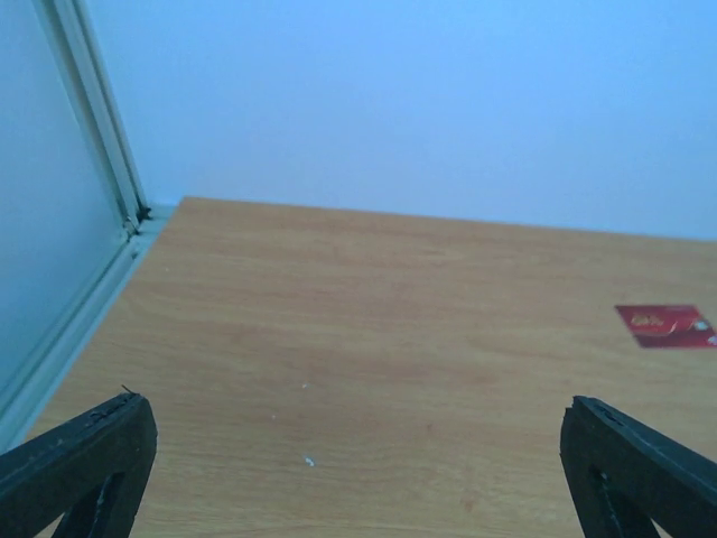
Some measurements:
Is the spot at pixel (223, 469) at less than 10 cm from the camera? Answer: No.
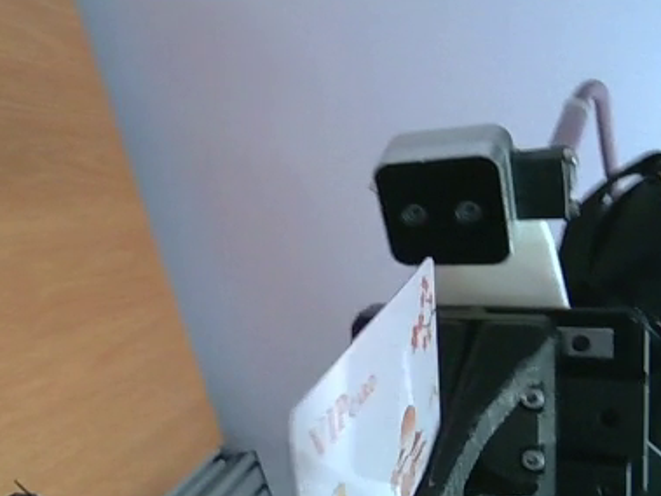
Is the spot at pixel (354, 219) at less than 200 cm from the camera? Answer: Yes.
